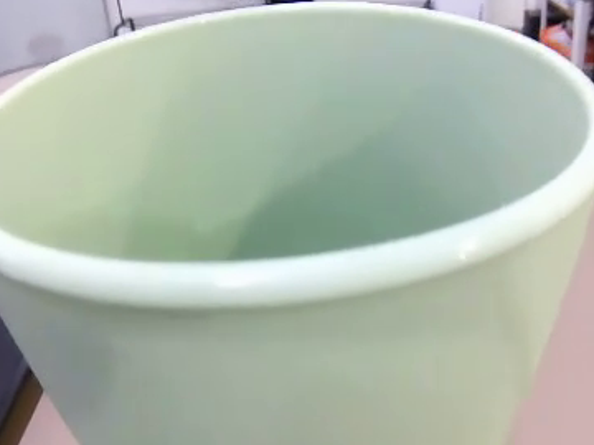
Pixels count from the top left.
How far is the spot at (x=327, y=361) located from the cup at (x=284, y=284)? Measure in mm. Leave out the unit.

9

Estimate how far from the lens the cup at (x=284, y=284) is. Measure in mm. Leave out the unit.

50

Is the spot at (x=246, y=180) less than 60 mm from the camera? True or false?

False.

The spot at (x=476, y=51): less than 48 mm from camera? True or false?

False.

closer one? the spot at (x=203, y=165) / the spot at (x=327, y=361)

spot at (x=327, y=361)

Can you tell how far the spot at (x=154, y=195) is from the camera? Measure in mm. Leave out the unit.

112

